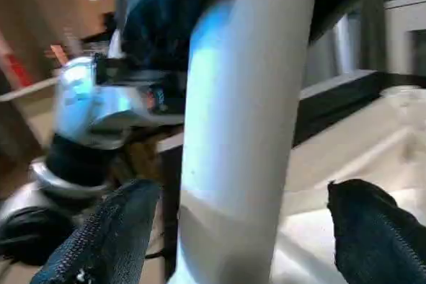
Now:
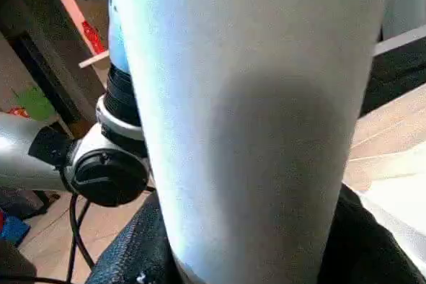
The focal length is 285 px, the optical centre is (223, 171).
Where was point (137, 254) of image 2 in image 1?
on the gripper
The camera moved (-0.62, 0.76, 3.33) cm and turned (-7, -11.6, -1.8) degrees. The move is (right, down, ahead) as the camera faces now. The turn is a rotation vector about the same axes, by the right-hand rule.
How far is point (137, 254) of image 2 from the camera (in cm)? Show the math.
In image 1: it moves with the camera, so can't triangulate
Depth ≈ 6.8 cm
